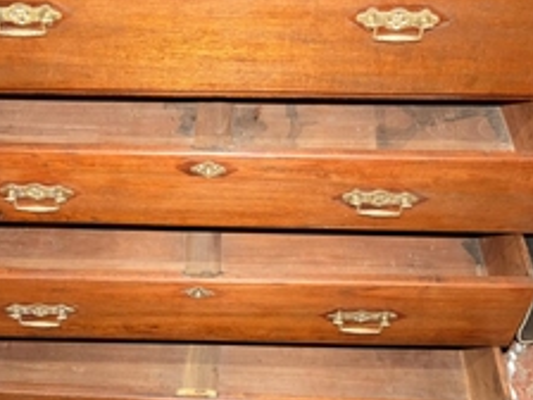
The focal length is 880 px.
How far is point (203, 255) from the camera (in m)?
1.348
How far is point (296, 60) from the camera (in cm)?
110.4
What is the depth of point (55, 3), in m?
1.075
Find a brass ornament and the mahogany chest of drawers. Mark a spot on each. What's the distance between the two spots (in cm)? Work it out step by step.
Brass ornament: at (398, 25), depth ≈ 106.3 cm
Mahogany chest of drawers: at (212, 94), depth ≈ 114.9 cm
Offset in the image plane ≈ 23.7 cm
Depth offset = 114.9 - 106.3 = 8.6 cm
Total distance = √(offset in the image plane² + depth offset²) = √(23.7² + 8.6²) = 25.2 cm
